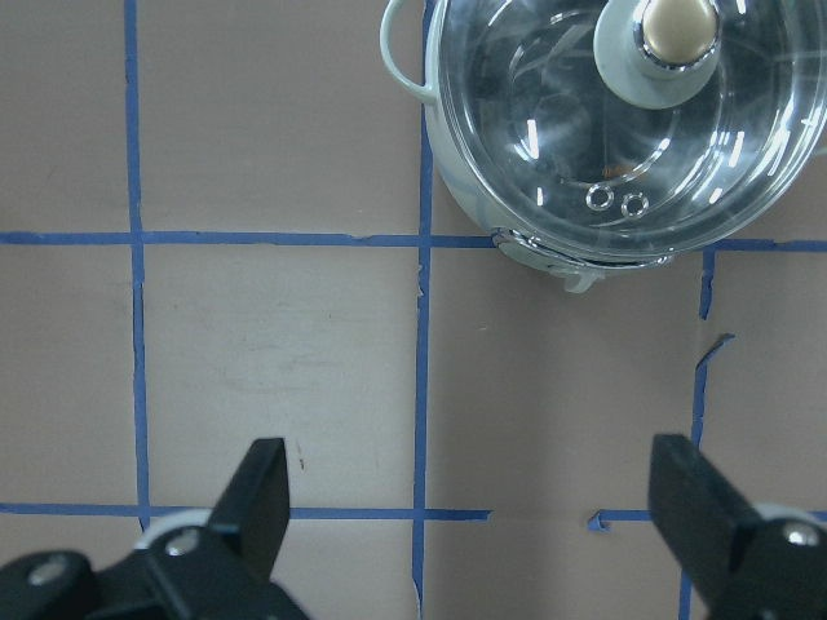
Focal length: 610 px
Side of the round metal knob with respect to the end effector: left or right?
Right

To line the tool tip up with the round stainless-steel pot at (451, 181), do you move up or down in the image?
Up

Vertical offset of the round metal knob w.r.t. gripper axis, tool frame.
14.4 cm up

gripper pushed 40 cm where it points... still short of the round metal knob? Answer yes or no.
No

how far do I still have to push forward to be even with the round stainless-steel pot
Approximately 27.9 cm

